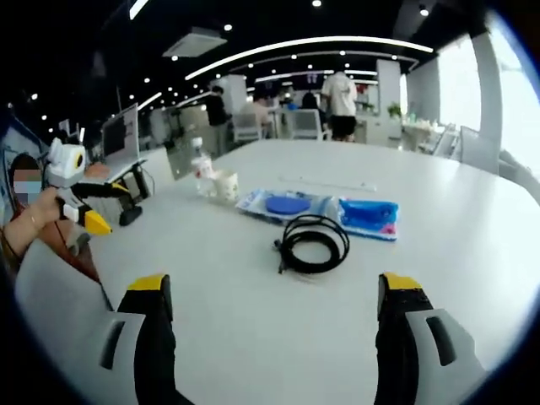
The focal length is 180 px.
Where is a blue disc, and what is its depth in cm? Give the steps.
Pixel: (283, 206)
Edge pixels: (266, 205), (310, 205)
Size in the image = 310 - 266 = 44 px
Real size: about 10.0 cm
Depth = focal length * real size / size in the image = 180 * 10.0 / 44 = 40.9 cm
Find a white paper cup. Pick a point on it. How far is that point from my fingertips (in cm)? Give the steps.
Where the fingertips would meet: at (288, 272), depth: about 12.8 cm
White paper cup: at (225, 179), depth: about 42.0 cm
Forward = object depth - fingertip depth = 42.0 - 12.8 = 29.2 cm
Right of the fingertips: about -12.6 cm
Down from the fingertips: about -10.4 cm
Distance = sqrt(forward^2 + right^2 + down^2) = sqrt(29.2^2 + (-12.6)^2 + (-10.4)^2) = 33.5 cm
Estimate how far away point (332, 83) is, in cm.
211.1
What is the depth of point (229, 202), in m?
0.47
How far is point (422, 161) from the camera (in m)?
0.63
